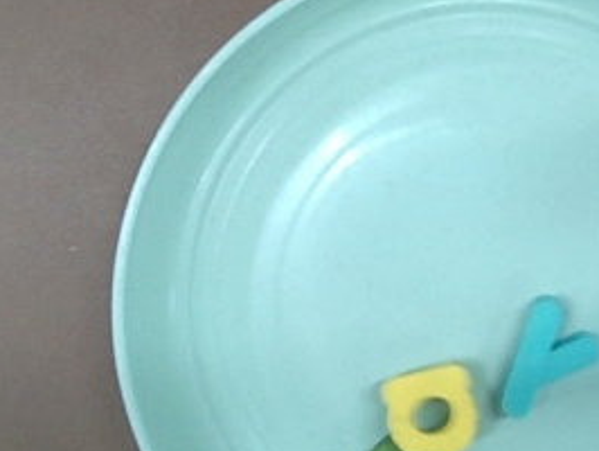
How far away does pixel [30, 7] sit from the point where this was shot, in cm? Pixel [30, 7] lies at roughly 26.5 centimeters from the camera.
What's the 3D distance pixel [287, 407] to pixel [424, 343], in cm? The distance separating pixel [287, 407] and pixel [424, 343] is roughly 4.4 centimeters.
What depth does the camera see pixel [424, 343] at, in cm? The camera depth at pixel [424, 343] is 24.9 centimeters.
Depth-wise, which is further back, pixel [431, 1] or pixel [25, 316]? Between pixel [25, 316] and pixel [431, 1], the one that lies farther from the camera is pixel [25, 316].
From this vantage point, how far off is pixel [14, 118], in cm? From where the picture was taken, pixel [14, 118] is about 27.1 centimeters away.
